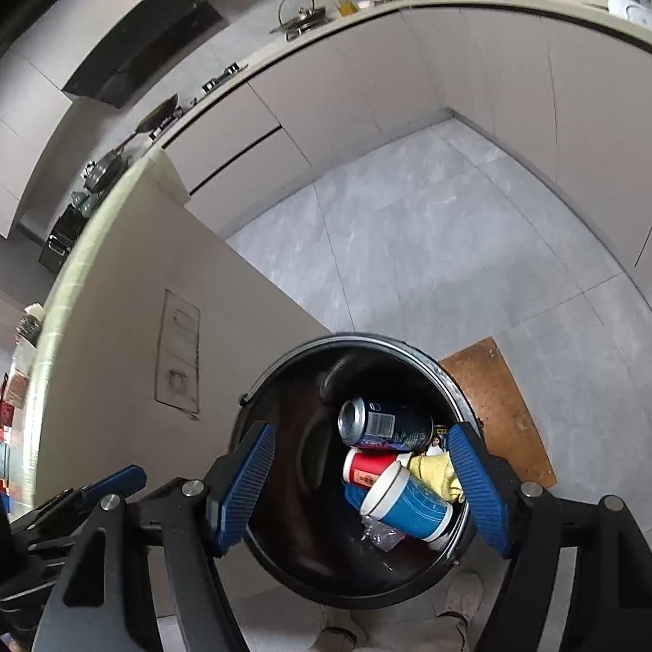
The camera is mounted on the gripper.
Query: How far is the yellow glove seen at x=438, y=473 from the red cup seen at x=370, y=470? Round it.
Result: About 9 cm, straight-line.
